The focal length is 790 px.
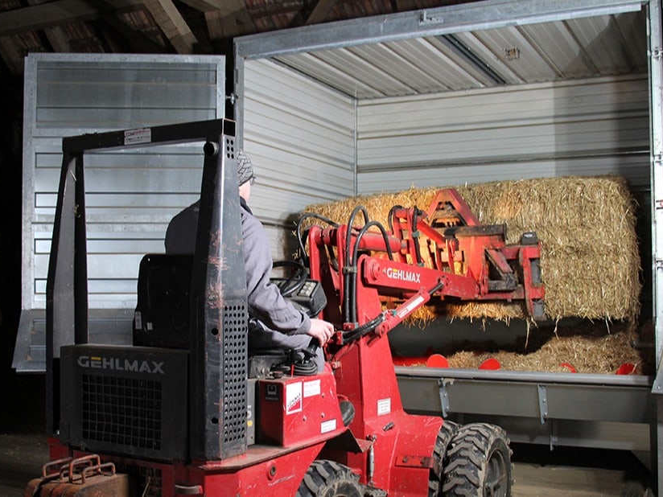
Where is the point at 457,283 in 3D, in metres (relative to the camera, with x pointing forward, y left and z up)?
(6.32, -1.01, -0.28)

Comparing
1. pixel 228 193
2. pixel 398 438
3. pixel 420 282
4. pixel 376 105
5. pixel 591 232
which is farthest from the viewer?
pixel 376 105

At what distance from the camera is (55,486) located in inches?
120

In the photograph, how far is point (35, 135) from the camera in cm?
709

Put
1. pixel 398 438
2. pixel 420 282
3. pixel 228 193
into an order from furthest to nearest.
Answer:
pixel 420 282 → pixel 398 438 → pixel 228 193

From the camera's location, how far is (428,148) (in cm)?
915

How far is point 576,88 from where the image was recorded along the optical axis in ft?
27.6

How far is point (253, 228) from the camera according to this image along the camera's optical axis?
11.1 feet

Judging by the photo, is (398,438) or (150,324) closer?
(150,324)

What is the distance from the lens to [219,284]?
2.99 meters

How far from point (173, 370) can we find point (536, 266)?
458cm

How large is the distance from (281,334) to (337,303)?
1.35m

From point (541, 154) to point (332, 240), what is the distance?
14.6ft

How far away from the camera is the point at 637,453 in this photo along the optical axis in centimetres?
718

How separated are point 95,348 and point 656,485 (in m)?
4.20

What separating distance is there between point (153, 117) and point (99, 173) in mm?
693

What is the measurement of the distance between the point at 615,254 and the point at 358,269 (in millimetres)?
3042

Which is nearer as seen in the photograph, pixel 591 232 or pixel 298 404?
pixel 298 404

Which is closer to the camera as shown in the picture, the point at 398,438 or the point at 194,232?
the point at 194,232

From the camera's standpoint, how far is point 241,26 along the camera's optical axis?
27.1ft

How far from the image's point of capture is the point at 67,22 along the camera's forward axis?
8339mm

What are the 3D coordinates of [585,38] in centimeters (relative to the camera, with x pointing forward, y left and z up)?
(729, -235, 195)

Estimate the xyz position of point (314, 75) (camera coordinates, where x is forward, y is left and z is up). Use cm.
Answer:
(841, 18, 184)
